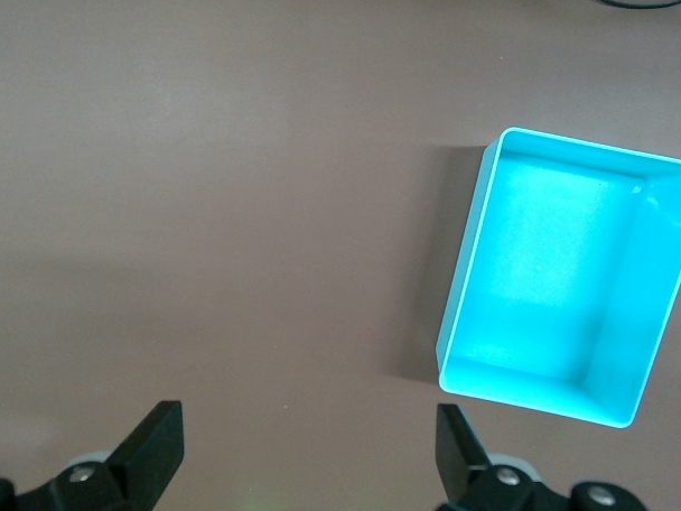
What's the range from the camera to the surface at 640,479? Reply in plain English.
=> The estimated depth of the surface at 640,479 from the camera is 64 cm.
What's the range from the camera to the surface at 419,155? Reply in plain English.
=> The estimated depth of the surface at 419,155 from the camera is 59 cm.
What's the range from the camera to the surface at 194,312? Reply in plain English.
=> The estimated depth of the surface at 194,312 from the camera is 64 cm.
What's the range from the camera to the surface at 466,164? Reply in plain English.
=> The estimated depth of the surface at 466,164 from the camera is 58 cm.
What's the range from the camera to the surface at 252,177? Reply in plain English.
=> The estimated depth of the surface at 252,177 from the camera is 61 cm.
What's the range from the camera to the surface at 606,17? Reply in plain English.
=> The estimated depth of the surface at 606,17 from the camera is 55 cm.
